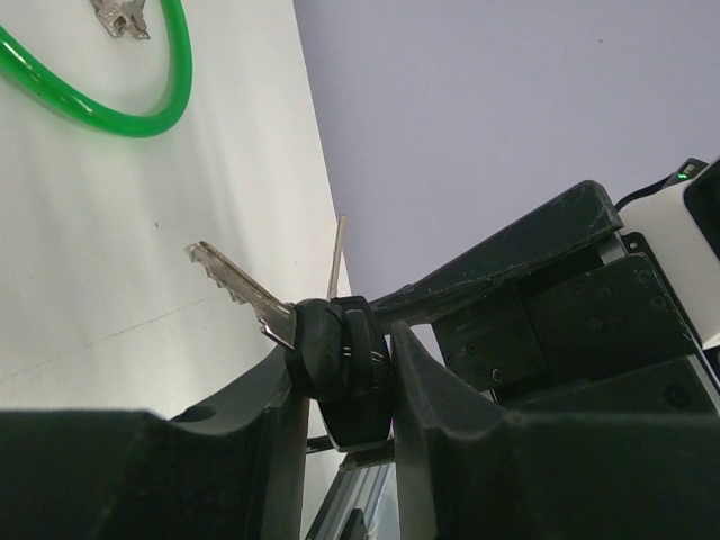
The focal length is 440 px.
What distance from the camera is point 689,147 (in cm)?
54.8

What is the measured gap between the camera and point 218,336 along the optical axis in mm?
316

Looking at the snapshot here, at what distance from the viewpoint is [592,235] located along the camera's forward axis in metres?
0.16

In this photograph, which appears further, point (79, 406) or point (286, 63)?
point (286, 63)

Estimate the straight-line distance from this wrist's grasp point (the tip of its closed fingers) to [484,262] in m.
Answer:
0.06

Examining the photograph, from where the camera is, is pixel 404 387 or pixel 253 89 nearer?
pixel 404 387

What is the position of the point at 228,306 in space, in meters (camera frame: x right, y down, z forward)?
(-0.102, 0.023, 0.334)

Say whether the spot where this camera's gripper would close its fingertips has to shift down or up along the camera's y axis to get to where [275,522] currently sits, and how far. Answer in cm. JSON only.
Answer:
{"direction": "down", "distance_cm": 2.5}

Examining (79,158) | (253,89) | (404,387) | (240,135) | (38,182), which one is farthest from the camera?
(253,89)

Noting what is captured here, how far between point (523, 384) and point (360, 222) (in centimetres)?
51.6

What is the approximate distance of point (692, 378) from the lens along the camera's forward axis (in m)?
0.14

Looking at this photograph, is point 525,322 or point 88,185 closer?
point 525,322

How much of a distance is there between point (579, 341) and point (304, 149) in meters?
0.44

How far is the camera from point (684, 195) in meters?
0.15

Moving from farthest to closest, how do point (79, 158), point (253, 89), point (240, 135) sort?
point (253, 89), point (240, 135), point (79, 158)

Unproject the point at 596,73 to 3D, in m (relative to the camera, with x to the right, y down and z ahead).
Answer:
(0.304, -0.262, 0.560)

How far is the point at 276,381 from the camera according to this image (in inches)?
3.68

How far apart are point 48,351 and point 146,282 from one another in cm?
7.1

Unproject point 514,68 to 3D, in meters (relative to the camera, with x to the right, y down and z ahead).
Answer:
(0.204, -0.279, 0.582)

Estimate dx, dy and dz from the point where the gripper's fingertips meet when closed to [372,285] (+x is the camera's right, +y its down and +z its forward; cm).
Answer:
(2.0, -0.4, 53.6)

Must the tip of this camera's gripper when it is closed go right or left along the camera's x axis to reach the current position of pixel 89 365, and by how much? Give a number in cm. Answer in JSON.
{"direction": "left", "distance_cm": 13.0}

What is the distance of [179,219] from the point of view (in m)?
0.29

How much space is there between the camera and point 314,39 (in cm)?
63.7

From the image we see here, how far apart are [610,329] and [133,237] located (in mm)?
245

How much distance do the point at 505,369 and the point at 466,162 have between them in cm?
49.1

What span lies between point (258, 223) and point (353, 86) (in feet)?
1.12

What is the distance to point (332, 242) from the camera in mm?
588
